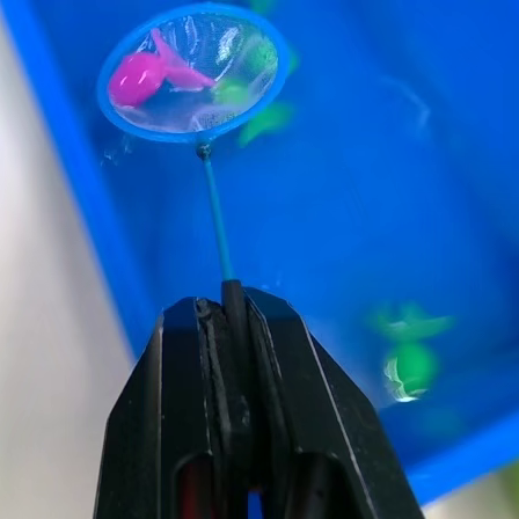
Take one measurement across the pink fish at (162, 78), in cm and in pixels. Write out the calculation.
Actual span ≈ 2.6 cm
Edge pixels: (136, 107), (181, 58)
Span in the image = √((181 − 136)² + (107 − 58)²) = 67 px
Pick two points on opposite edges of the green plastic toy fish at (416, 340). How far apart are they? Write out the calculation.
Actual span ≈ 3.2 cm
Edge pixels: (408, 305), (428, 388)
Span in the image = √((428 − 408)² + (388 − 305)²) = 85 px
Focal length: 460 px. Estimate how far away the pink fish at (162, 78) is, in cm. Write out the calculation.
Distance = focal length × actual span ÷ span in the image = 460 × 2.6 ÷ 67 = 17.9 cm
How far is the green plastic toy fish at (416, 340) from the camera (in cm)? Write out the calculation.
Distance = focal length × actual span ÷ span in the image = 460 × 3.2 ÷ 85 = 17.3 cm
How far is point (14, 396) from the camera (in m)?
0.177
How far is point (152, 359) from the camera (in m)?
0.067
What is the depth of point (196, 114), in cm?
17.4
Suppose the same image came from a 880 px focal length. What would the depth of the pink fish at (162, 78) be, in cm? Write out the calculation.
Distance = focal length × actual span ÷ span in the image = 880 × 2.6 ÷ 67 = 34.1 cm
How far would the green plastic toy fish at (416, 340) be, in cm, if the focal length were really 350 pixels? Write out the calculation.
Distance = focal length × actual span ÷ span in the image = 350 × 3.2 ÷ 85 = 13.2 cm
